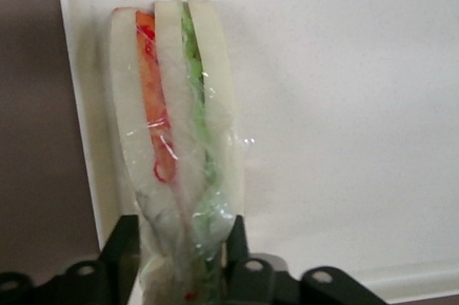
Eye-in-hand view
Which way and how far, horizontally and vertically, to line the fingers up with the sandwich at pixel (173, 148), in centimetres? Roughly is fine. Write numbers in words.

Left: one centimetre / up: four centimetres

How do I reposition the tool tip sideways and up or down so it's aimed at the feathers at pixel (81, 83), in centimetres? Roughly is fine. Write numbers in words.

Not visible

